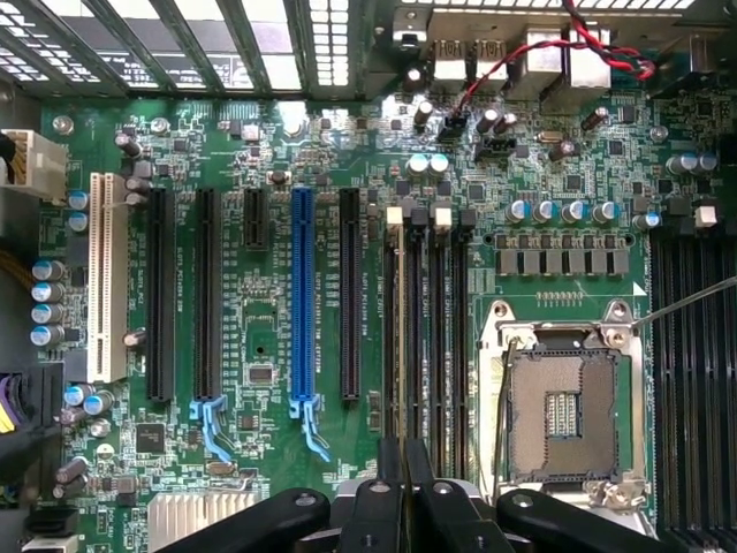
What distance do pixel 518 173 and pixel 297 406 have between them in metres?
0.14

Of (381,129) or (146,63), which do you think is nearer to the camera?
(146,63)

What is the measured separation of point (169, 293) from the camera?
0.20 meters

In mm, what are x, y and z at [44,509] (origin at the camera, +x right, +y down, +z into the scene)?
(-138, 97, 192)

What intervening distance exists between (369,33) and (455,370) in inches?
5.52

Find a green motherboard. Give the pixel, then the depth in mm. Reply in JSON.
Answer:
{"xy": [266, 334], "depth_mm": 201}

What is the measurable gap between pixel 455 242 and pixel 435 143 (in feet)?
0.15

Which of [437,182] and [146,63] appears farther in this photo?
[437,182]

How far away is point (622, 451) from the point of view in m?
0.21

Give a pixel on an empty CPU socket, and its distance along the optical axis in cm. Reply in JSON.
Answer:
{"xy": [564, 415], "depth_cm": 20.5}

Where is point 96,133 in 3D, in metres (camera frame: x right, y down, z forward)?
(-0.121, -0.066, 0.200)

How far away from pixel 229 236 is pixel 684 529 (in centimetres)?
24.4

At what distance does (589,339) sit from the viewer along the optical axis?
0.677ft

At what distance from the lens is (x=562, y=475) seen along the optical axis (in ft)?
0.67

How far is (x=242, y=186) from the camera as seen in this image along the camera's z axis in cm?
20.3

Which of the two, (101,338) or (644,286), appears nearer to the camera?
(101,338)

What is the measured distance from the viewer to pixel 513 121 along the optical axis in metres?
0.20

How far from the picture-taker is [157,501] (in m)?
0.19

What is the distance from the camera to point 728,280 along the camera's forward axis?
0.522ft
